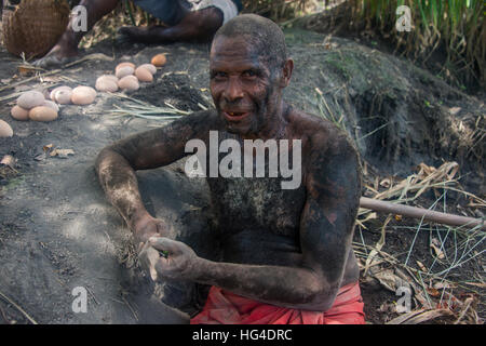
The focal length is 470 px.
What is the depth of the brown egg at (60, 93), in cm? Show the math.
Opposite edges: (49, 95), (71, 95)
Real span ≈ 17.0 cm
Apparent span = 71 - 49 = 22 px
Depth = focal length · real span / apparent span = 470 · 17.0 / 22 = 363.2 cm
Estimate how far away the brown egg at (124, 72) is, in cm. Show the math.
Opposite edges: (115, 74), (133, 68)
Real span ≈ 17.2 cm
Apparent span = √((133 - 115)² + (74 - 68)²) = 19 px
Depth = focal length · real span / apparent span = 470 · 17.2 / 19 = 425.5 cm
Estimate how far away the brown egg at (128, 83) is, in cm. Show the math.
Opposite edges: (118, 83), (139, 83)
Real span ≈ 17.8 cm
Apparent span = 139 - 118 = 21 px
Depth = focal length · real span / apparent span = 470 · 17.8 / 21 = 398.4 cm
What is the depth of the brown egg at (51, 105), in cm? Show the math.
Opposite edges: (44, 101), (59, 108)
Real span ≈ 12.2 cm
Apparent span = √((59 - 44)² + (108 - 101)²) = 17 px
Depth = focal length · real span / apparent span = 470 · 12.2 / 17 = 337.3 cm
